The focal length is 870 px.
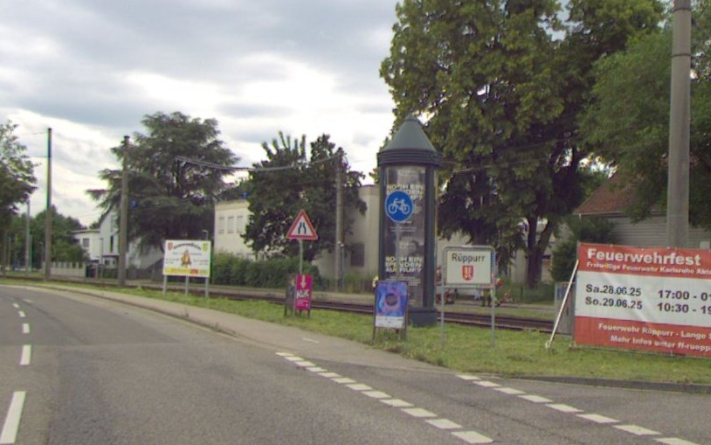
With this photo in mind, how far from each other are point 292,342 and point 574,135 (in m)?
37.0

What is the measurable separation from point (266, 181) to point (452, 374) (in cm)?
5563

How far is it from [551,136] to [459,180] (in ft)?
23.2

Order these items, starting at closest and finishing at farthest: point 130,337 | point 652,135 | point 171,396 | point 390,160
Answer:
1. point 171,396
2. point 130,337
3. point 390,160
4. point 652,135

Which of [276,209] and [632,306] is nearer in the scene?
[632,306]

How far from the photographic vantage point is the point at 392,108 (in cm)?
5472

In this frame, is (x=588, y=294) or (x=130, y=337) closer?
(x=588, y=294)

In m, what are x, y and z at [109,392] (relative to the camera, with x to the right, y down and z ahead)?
(-2.86, 1.92, 10.18)

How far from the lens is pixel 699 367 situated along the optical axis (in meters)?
13.1

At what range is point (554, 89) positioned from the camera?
49.2m

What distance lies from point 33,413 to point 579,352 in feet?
29.6

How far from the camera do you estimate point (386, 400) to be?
31.1 ft

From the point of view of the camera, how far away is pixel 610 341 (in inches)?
596

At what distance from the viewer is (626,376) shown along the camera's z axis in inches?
455

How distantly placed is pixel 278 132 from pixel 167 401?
193 ft

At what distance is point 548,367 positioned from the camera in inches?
492

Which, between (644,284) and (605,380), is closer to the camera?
(605,380)

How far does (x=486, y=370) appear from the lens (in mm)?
12414

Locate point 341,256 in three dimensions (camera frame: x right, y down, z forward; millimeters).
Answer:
(-878, 2214, 58643)

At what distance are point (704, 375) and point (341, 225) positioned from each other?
47640 mm

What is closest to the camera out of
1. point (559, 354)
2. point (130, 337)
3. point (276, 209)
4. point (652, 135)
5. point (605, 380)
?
point (605, 380)

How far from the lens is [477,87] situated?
55465mm

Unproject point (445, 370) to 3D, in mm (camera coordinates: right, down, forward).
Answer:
(1320, 2087, 12637)
